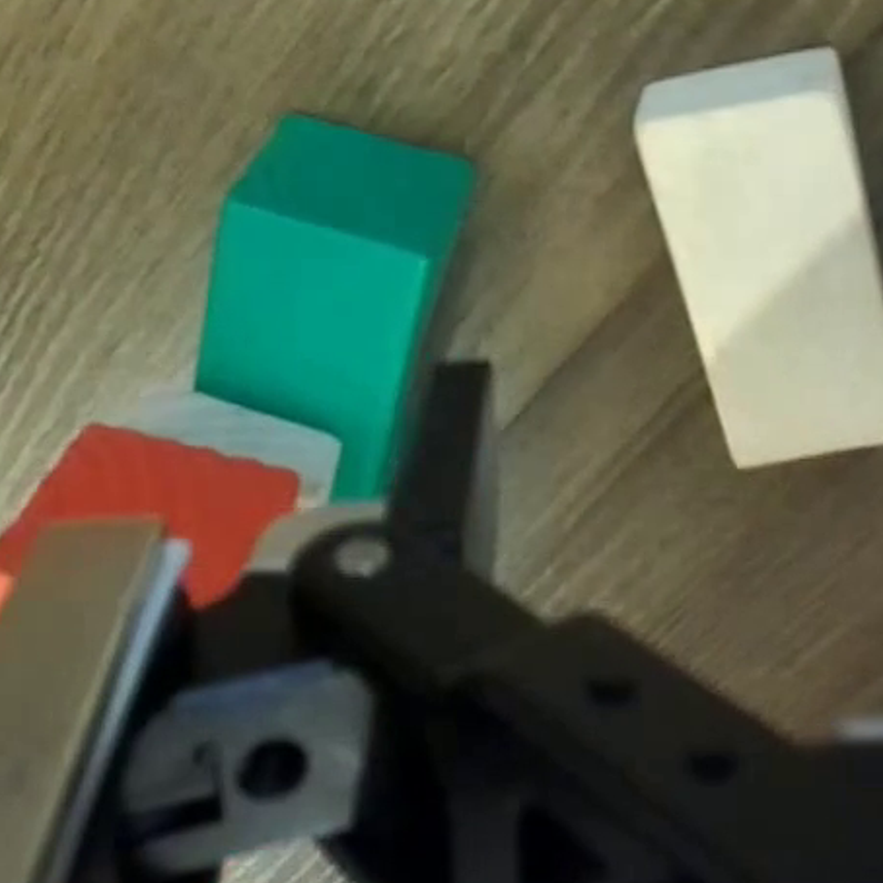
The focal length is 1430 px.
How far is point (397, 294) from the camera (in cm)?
19.4
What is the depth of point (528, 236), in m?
0.22
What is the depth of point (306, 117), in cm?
21.5
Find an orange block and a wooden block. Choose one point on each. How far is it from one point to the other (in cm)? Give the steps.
Orange block: pixel (216, 498), depth ≈ 18.2 cm
Wooden block: pixel (743, 129), depth ≈ 19.3 cm
Difference in the image plane ≈ 8.3 cm
Depth difference = 19.3 − 18.2 = 1.1 cm
Total distance = √(difference in the image plane² + depth difference²) = √(8.3² + 1.1²) = 8.4 cm
